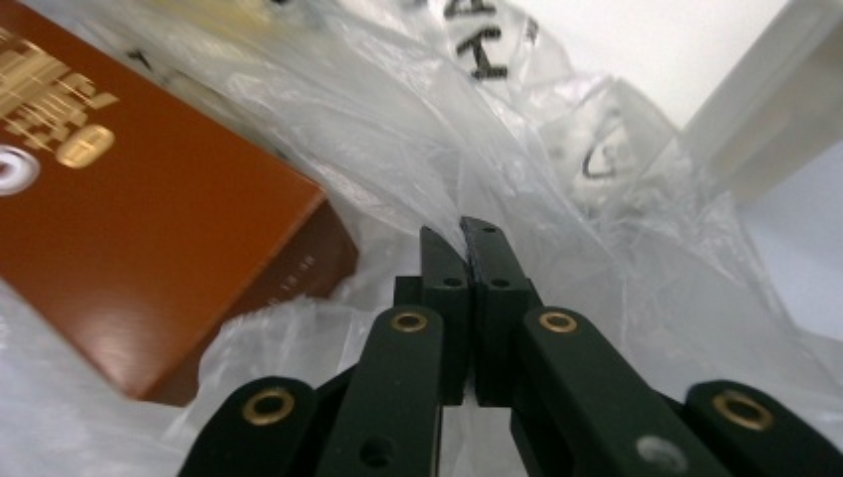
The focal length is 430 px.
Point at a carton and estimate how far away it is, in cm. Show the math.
Pixel: (150, 199)
Endpoints: (58, 329), (193, 109)
Size in the image = sqrt((193 - 58)**2 + (329 - 109)**2) = 258 px
True size ~ 5.8 cm
Distance = focal length * true size / size in the image = 430 * 5.8 / 258 = 9.7 cm
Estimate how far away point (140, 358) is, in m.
0.087
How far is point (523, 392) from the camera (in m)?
0.074
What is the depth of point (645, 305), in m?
0.114
